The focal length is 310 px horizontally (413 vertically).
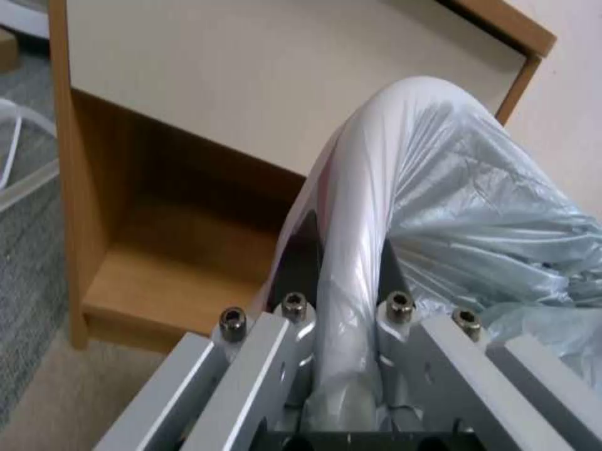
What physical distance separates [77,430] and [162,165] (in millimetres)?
358

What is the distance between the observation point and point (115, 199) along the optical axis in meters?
0.414

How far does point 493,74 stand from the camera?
261mm

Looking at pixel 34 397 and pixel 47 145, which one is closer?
pixel 34 397

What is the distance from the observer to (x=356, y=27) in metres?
0.240

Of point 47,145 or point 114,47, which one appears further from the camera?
point 47,145

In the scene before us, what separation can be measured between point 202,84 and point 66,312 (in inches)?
14.00

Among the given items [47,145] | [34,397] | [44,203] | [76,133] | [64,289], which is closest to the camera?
[76,133]

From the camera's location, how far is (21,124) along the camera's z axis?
632 mm

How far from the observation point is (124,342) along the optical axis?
1.379ft

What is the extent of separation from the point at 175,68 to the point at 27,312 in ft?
1.204

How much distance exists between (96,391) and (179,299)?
0.420 feet

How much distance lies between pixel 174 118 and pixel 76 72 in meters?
0.079

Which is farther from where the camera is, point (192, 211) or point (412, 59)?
point (192, 211)

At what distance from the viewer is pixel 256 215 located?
60.1cm

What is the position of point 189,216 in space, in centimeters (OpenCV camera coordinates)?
(-19.5, -1.1, 53.1)

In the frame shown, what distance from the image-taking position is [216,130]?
0.273 m

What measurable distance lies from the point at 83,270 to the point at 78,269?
1.3 cm

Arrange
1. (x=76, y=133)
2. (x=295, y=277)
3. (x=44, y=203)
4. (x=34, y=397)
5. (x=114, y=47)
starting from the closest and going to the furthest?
(x=295, y=277), (x=114, y=47), (x=76, y=133), (x=34, y=397), (x=44, y=203)

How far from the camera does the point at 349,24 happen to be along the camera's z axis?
23.9cm

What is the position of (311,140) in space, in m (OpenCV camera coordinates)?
(0.009, -0.059, 0.283)

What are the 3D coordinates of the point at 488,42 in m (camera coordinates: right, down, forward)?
(0.153, -0.112, 0.247)

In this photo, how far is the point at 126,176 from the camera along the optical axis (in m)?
0.438
